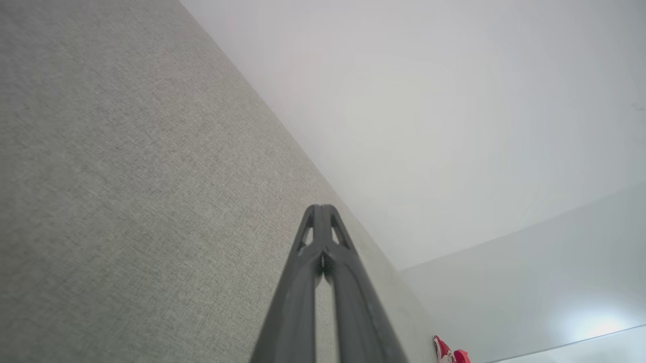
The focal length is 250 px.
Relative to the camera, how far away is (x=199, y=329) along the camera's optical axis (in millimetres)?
156

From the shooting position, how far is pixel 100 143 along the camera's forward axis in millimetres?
157

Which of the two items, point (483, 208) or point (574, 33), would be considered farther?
point (483, 208)

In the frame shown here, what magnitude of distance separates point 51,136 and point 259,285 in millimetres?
170

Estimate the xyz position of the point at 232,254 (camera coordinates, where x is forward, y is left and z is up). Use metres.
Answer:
(0.199, 0.070, -0.066)

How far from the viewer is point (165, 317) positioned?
144 millimetres

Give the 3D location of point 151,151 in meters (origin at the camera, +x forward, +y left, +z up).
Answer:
(0.183, 0.126, 0.016)

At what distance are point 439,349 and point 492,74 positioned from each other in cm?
59.5

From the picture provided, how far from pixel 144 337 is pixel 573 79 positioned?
0.737 meters

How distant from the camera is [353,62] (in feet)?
1.690

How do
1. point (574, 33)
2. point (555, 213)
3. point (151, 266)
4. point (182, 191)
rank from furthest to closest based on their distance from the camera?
1. point (555, 213)
2. point (574, 33)
3. point (182, 191)
4. point (151, 266)

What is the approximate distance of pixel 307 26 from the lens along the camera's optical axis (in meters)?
0.486

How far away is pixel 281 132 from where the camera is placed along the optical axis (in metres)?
0.403

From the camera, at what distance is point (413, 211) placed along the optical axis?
709 millimetres

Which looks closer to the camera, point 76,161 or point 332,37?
point 76,161

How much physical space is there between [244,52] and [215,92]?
271 mm

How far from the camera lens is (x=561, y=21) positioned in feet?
1.353
